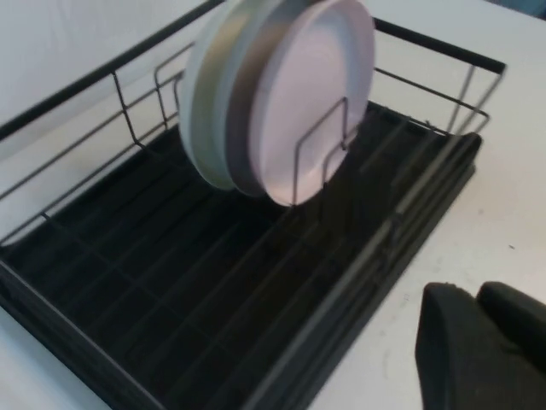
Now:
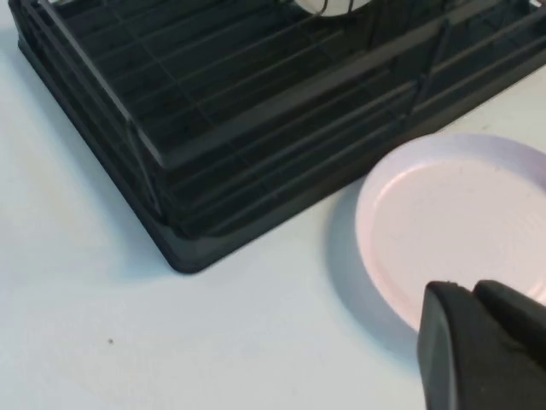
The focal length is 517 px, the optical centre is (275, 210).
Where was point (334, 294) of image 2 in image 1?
out of view
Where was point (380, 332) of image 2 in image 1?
out of view
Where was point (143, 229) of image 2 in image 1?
out of view
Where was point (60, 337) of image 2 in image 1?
out of view
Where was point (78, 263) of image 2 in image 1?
out of view
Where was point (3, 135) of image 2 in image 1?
[9, 371]
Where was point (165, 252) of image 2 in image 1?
out of view
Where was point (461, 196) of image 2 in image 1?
hidden
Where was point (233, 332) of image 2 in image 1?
out of view
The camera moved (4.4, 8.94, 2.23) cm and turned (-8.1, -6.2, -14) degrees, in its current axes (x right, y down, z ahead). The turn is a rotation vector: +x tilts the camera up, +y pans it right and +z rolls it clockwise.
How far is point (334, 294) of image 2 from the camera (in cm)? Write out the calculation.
Match in image 1: out of view, so can't triangulate
Estimated depth ~ 38.6 cm
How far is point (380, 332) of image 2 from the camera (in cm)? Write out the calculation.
Match in image 1: out of view, so can't triangulate
Estimated depth ~ 37.1 cm
